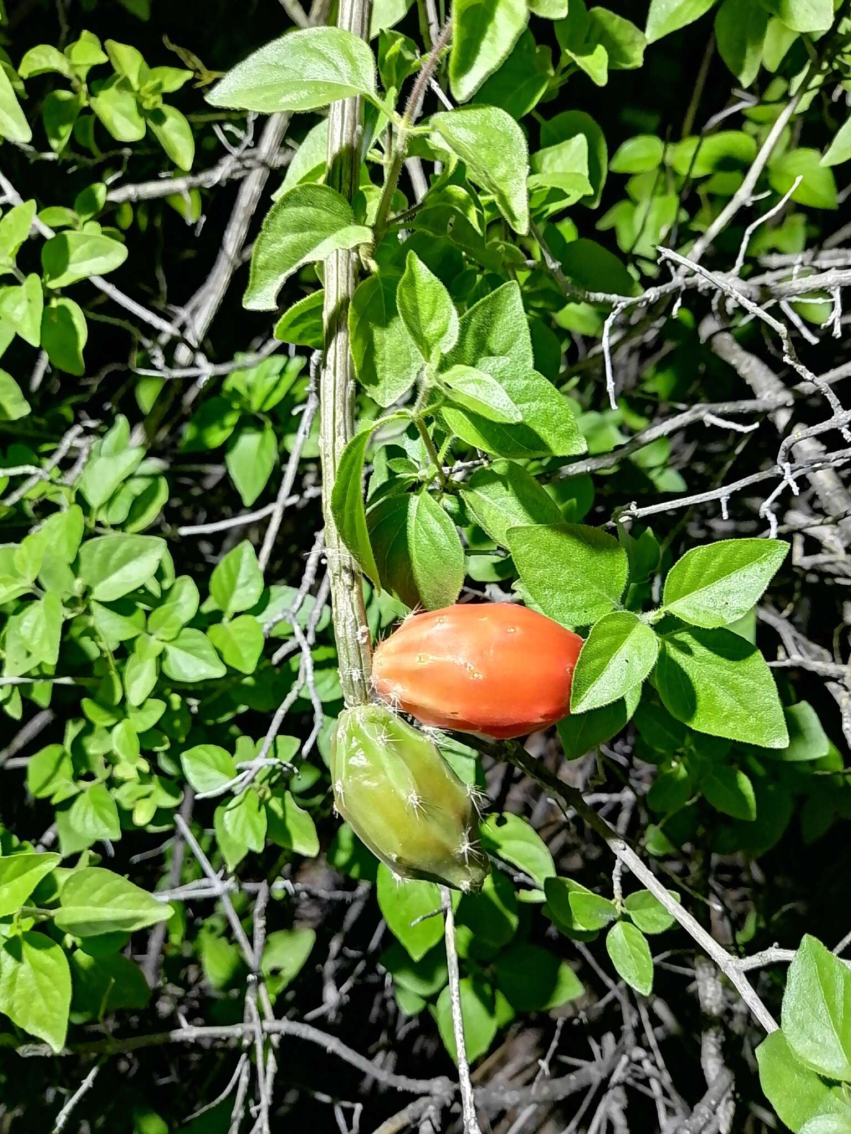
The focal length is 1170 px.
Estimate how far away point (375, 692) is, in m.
0.239
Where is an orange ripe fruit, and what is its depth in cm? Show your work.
Location: (479, 668)
Endpoints: (372, 666), (572, 670)
Span in the image = sqrt((572 - 372)^2 + (670 - 666)^2) = 200 px
Physical span: about 3.9 cm
Distance from the camera = focal length * physical span / span in the image = 1170 * 3.9 / 200 = 22.8 cm
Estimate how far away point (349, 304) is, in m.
0.237
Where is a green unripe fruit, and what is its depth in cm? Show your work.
Location: (404, 798)
Endpoints: (343, 712), (472, 889)
Span in the image = sqrt((472 - 343)^2 + (889 - 712)^2) = 219 px
Physical span: about 4.2 cm
Distance from the camera = focal length * physical span / span in the image = 1170 * 4.2 / 219 = 22.4 cm
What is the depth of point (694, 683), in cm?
24.1
